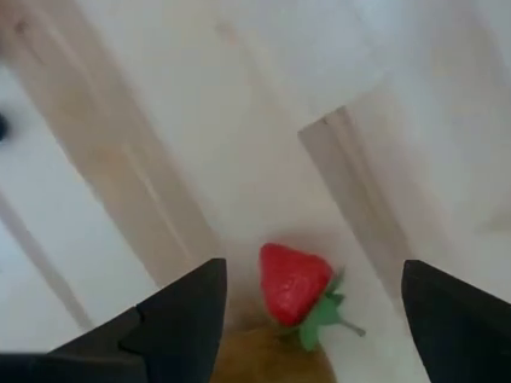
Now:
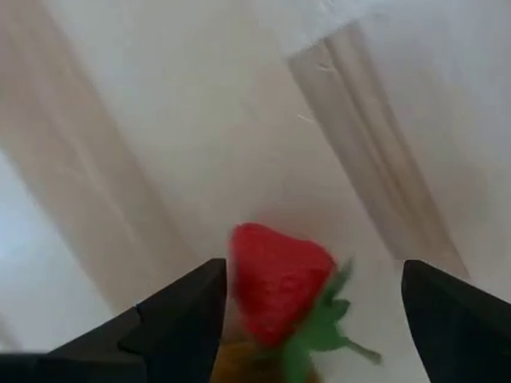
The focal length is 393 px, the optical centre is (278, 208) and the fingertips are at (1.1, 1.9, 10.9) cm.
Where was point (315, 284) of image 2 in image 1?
[322, 282]
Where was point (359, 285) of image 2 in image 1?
[350, 283]
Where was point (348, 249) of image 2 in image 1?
[341, 258]
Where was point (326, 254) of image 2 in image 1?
[328, 264]
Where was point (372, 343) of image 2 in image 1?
[361, 323]
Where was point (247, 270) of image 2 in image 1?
[275, 273]
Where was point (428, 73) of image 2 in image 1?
[394, 139]
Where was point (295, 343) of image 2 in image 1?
[307, 322]
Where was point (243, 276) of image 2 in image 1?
[272, 277]
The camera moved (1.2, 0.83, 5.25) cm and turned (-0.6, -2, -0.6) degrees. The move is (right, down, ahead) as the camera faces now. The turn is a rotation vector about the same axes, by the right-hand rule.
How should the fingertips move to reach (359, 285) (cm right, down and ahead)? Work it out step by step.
In image 1: (350, 283)
Lens distortion: small
Without the rotation = (350, 283) rotated by (0.6, 2, 0.6) degrees = (363, 280)
Shift in y = 280 − 285 = -5 px, too small to triangulate
Estimated depth ≈ 12.7 cm
Right of the camera = (x − centre x) × depth / focal length = (359 − 278) × 12.7 / 393 = 2.6 cm
Down from the camera = (y − centre y) × depth / focal length = (285 − 208) × 12.7 / 393 = 2.5 cm
Offset = (right, down, depth) − fingertips = (2.6, 2.5, 12.7) − (1.1, 1.9, 10.9) = (1.5, 0.6, 1.8) cm
Would closing now pinch that exact spot? maybe
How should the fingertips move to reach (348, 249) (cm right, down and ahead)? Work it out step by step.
In image 1: (341, 258)
Lens distortion: small
Without the rotation = (341, 258) rotated by (0.6, 2, 0.6) degrees = (355, 255)
Shift in x = 355 − 348 = 7 px, too small to triangulate
Estimated depth ≈ 12.4 cm
Right of the camera = (x − centre x) × depth / focal length = (348 − 278) × 12.4 / 393 = 2.2 cm
Down from the camera = (y − centre y) × depth / focal length = (249 − 208) × 12.4 / 393 = 1.3 cm
Offset = (right, down, depth) − fingertips = (2.2, 1.3, 12.4) − (1.1, 1.9, 10.9) = (1.1, -0.6, 1.5) cm
Would closing now pinch that exact spot? no
